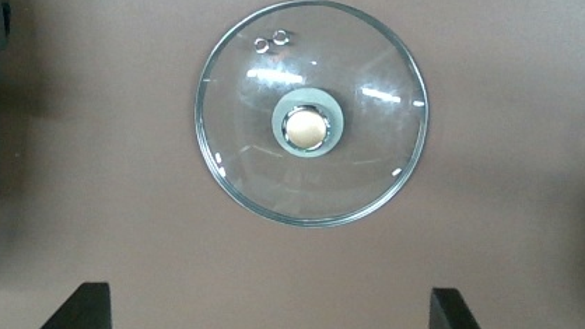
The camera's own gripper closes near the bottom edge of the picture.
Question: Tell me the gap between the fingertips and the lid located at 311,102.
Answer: 36.1 centimetres

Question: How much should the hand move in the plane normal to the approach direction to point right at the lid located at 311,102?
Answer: right by 1.5 centimetres, up by 4.0 centimetres

